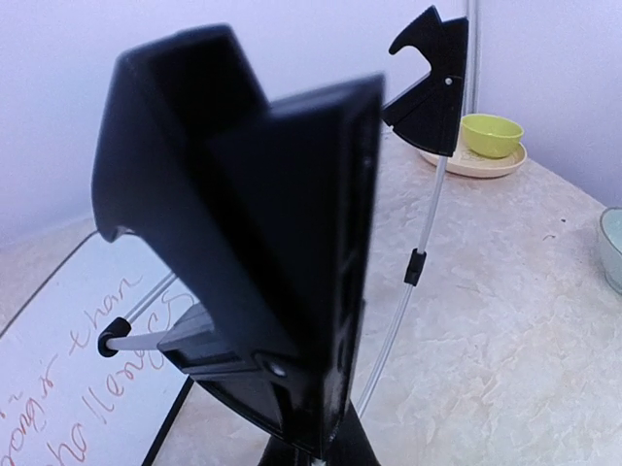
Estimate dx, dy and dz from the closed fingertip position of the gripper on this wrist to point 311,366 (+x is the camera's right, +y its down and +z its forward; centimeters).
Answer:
(-0.1, -3.0, -4.4)

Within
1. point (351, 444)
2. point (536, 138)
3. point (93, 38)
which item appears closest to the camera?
point (351, 444)

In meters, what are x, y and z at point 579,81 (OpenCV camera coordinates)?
(0.467, -0.266, 0.428)

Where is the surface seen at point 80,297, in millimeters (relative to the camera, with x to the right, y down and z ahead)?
(-284, 78, 350)

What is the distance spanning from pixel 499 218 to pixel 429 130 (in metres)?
0.305

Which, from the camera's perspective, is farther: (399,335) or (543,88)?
(543,88)

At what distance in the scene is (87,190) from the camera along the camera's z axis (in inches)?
20.49

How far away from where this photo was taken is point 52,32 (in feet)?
1.183

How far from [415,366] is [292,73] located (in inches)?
19.76

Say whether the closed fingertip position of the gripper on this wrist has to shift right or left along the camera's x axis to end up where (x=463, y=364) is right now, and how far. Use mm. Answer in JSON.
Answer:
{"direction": "right", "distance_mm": 123}

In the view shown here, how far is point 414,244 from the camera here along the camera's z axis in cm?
37.8

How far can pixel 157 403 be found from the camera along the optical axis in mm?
242

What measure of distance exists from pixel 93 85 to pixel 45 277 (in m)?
0.306

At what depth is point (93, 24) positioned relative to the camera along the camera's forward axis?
38.5cm

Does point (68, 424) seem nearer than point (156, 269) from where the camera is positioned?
Yes

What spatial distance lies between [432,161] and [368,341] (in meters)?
0.337

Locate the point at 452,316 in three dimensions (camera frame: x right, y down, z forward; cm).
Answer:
(12.9, 7.6, 29.2)

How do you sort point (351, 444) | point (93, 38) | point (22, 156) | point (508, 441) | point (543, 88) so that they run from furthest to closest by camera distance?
point (543, 88)
point (22, 156)
point (93, 38)
point (508, 441)
point (351, 444)

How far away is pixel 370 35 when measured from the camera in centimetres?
56.0

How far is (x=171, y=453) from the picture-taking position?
0.209 m

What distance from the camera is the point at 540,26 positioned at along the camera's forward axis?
45.5 centimetres

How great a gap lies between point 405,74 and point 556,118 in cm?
31.6

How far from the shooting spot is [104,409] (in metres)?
0.234

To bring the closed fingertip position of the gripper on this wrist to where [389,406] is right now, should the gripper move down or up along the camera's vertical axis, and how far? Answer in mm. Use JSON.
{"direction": "down", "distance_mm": 79}

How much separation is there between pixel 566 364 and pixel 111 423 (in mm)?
392

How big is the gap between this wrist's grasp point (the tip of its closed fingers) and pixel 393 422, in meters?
0.165

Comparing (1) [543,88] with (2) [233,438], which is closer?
(2) [233,438]
